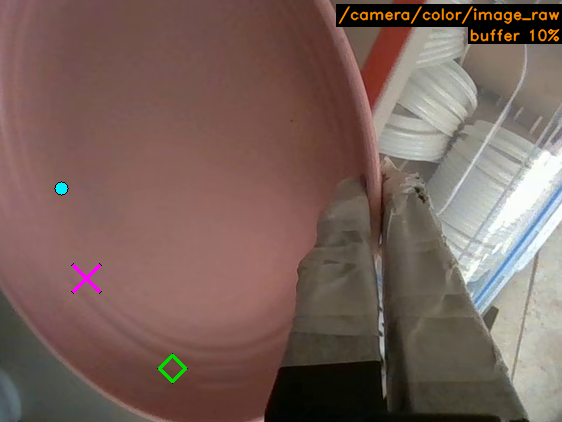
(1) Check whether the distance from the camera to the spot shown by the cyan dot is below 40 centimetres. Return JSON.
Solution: {"answer": true}
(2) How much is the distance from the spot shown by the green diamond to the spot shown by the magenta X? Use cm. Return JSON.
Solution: {"answer_cm": 5.1}
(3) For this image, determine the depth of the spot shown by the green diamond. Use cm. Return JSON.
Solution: {"answer_cm": 17.4}
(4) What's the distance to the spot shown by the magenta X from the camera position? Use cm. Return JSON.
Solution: {"answer_cm": 19.0}
